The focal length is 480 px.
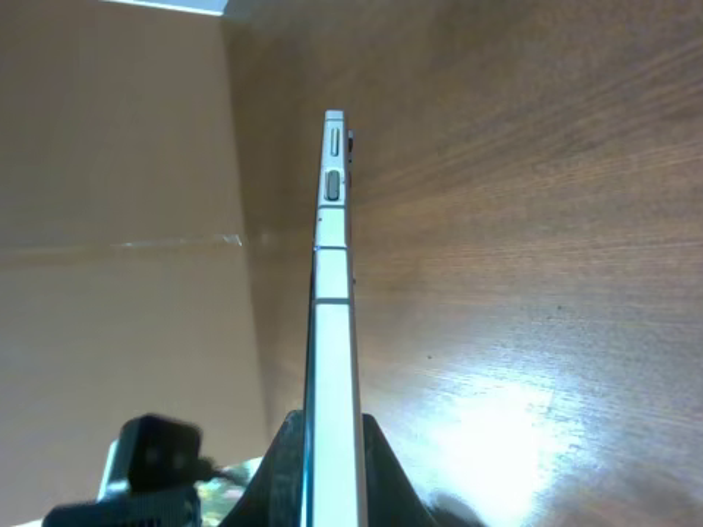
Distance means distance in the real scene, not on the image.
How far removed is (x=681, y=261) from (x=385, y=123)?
29.9 centimetres

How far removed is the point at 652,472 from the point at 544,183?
19.3 centimetres

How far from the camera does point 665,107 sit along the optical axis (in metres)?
0.26

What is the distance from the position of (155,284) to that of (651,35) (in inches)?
29.68

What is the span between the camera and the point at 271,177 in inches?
29.33

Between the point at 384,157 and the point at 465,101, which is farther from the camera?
the point at 384,157

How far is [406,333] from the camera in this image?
1.590 ft

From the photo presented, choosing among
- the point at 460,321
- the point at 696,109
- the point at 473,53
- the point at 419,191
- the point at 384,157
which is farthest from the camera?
the point at 384,157

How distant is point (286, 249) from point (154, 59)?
42.3 cm

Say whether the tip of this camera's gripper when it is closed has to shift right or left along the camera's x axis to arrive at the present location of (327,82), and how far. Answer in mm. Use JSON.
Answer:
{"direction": "left", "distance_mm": 27}

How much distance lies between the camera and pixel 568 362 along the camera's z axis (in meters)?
0.33

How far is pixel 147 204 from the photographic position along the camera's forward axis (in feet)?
2.63

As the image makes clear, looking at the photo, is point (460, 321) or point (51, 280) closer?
point (460, 321)

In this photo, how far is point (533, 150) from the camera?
338 mm

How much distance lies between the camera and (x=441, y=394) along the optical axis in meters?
0.45

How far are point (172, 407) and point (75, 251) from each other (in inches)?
12.15

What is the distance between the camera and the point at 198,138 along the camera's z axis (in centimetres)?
84.2

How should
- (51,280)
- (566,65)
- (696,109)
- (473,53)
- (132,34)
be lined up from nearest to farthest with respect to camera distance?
(696,109) < (566,65) < (473,53) < (51,280) < (132,34)

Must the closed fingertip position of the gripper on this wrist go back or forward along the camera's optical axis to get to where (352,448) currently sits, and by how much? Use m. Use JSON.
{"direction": "back", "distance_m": 0.025}

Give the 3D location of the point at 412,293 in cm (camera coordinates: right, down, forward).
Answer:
(6.0, 2.9, 46.9)

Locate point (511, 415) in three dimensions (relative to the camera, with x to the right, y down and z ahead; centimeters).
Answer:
(12.6, 11.9, 37.7)

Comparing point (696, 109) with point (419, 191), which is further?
point (419, 191)

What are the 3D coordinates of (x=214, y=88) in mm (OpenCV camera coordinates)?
(-249, -319, 857)

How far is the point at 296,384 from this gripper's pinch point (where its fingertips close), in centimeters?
66.3

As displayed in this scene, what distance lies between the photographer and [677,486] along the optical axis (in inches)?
10.93

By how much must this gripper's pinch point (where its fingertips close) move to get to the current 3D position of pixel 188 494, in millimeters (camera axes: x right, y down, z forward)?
(-68, 66, 109)

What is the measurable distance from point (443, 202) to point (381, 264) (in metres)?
0.11
